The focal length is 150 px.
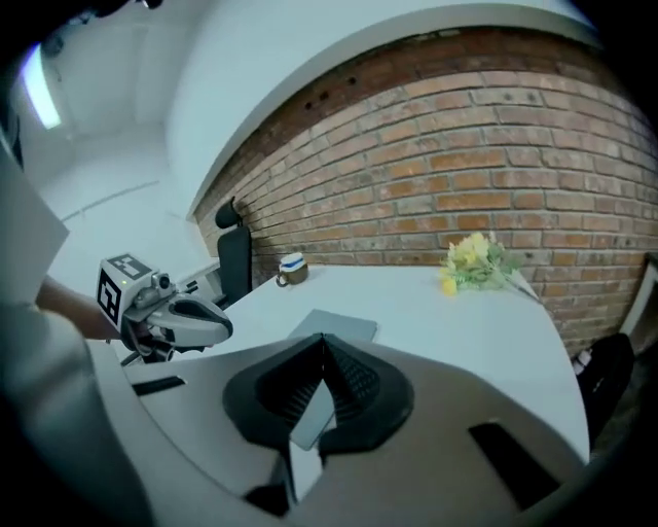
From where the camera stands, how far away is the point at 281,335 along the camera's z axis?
1.006 feet

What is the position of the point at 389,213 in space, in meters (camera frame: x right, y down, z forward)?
(0.211, -0.156, 0.494)

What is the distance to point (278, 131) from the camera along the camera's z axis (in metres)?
0.579

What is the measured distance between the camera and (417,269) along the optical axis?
1.315ft

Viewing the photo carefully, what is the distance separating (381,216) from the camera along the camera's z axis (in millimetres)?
513

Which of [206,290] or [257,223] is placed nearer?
[257,223]

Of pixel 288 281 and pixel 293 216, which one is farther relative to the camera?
pixel 293 216

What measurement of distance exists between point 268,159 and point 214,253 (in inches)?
69.96

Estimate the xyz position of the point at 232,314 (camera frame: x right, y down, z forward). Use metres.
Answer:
(-0.293, 0.171, 0.429)

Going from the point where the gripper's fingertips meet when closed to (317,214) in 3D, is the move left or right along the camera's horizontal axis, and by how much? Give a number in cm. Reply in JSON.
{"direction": "left", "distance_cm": 3.5}

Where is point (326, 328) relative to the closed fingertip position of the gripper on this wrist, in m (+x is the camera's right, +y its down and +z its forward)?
(0.006, 0.083, 0.184)

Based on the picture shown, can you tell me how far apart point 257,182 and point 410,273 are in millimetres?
882

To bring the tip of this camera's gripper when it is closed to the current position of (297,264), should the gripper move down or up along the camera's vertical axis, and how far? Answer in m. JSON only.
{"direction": "up", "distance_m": 0.039}

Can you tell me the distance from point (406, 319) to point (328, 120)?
0.659m

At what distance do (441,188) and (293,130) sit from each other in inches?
24.03

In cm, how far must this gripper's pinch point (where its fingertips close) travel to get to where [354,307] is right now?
24.6

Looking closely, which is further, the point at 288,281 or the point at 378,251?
the point at 378,251

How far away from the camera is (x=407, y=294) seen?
32.0cm

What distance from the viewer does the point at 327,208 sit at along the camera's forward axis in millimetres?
622

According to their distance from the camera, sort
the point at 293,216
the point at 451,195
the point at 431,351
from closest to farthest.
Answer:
the point at 431,351
the point at 451,195
the point at 293,216

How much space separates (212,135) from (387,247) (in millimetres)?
1152

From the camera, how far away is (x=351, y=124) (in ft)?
1.391

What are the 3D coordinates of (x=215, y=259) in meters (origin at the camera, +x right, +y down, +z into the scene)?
(-1.365, 0.003, 1.674)

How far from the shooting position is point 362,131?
1.373ft

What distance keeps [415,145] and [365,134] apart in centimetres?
16.5

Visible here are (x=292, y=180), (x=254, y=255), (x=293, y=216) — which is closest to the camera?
(x=292, y=180)

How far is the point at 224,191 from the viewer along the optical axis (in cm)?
105.9
